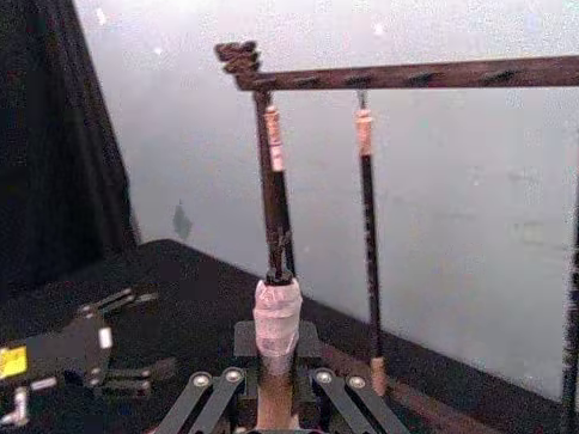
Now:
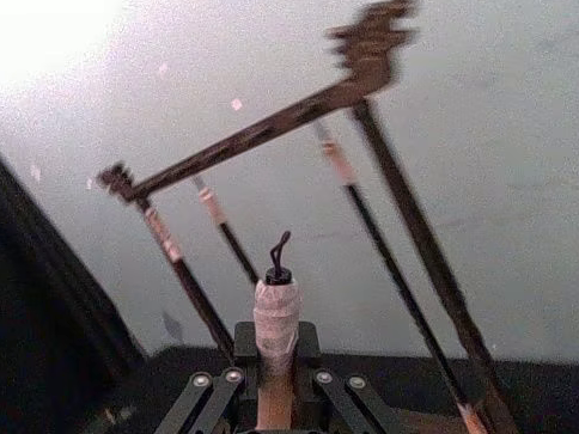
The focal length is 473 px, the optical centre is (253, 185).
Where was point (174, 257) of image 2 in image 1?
[276, 168]
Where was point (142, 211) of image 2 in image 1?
[257, 105]
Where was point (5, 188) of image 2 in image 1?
[62, 20]
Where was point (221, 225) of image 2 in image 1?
[365, 156]
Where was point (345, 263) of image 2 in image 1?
[410, 237]
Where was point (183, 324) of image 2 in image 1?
[195, 227]
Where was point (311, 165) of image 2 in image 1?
[431, 127]
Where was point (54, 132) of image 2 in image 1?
out of view
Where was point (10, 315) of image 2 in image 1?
[26, 149]
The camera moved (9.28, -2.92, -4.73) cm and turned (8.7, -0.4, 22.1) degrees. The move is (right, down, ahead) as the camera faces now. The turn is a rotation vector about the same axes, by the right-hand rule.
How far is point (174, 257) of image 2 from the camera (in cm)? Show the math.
In image 1: (276, 168)
Lens distortion: small
Without the rotation = (276, 168) rotated by (-8.7, 0.4, -22.1) degrees = (285, 230)
Shift in x = 285 - 174 = 111 px
Pixels from centre = 285 - 253 = 32 px
Depth = (focal length * move right - pixels from centre * move ahead) / shift = (473 * 9.28 - 32 * (-4.73)) / 111 = (4389.44 - (-151.36)) / 111 = 4540.8 / 111 = 40.9 cm
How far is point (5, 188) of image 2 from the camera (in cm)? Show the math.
In image 1: (62, 20)
Lens distortion: small
Without the rotation = (62, 20) rotated by (-8.7, 0.4, -22.1) degrees = (38, 175)
Shift in x = 38 - 5 = 33 px
Pixels from centre = 38 - 253 = -215 px
Depth = (focal length * move right - pixels from centre * move ahead) / shift = (473 * 9.28 - (-215) * (-4.73)) / 33 = (4389.44 - 1016.95) / 33 = 3372.49 / 33 = 102.2 cm
